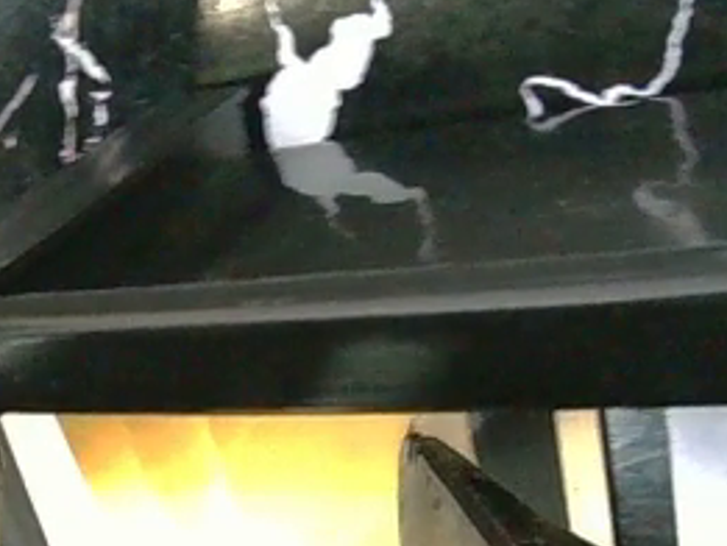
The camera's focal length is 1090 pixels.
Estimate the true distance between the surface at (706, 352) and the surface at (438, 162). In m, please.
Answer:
Roughly 0.069 meters.
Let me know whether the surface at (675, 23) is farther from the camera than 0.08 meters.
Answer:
Yep.
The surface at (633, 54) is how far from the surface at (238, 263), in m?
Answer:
Roughly 0.062 meters.
